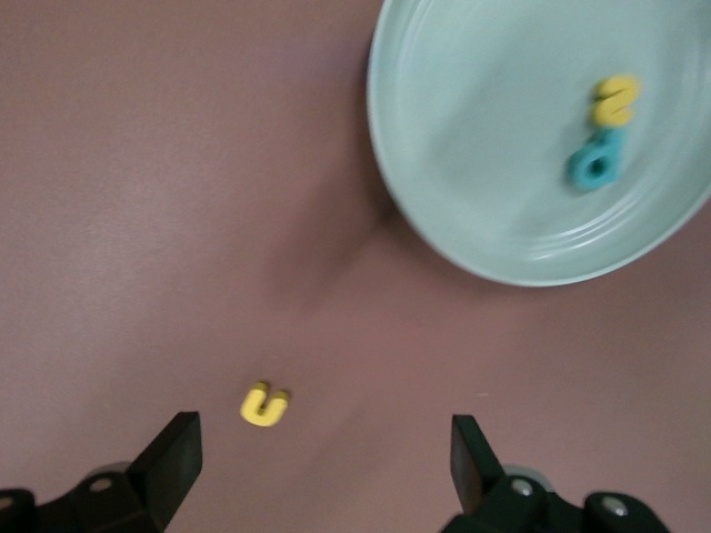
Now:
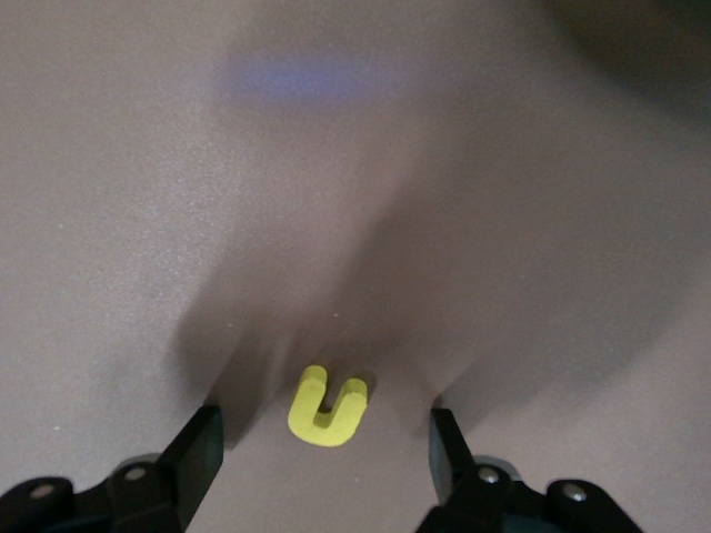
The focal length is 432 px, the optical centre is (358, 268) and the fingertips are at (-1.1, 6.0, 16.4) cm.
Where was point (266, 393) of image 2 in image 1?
[226, 394]
